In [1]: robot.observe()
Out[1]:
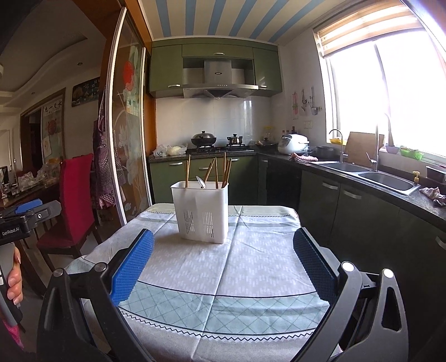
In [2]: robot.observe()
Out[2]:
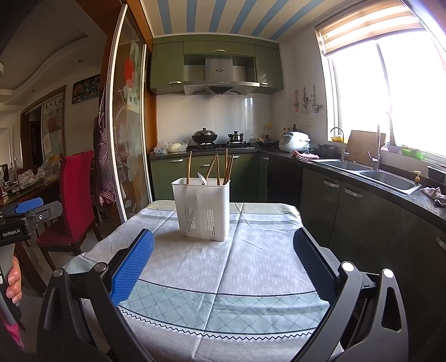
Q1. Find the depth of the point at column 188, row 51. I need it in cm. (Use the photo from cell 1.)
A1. 165

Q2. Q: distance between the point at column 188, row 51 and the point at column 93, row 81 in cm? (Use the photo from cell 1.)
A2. 159

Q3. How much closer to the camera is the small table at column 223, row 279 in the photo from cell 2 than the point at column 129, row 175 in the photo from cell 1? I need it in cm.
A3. 96

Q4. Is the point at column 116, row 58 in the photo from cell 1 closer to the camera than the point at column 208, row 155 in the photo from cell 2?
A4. yep

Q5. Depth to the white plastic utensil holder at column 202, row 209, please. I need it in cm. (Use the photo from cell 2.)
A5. 42

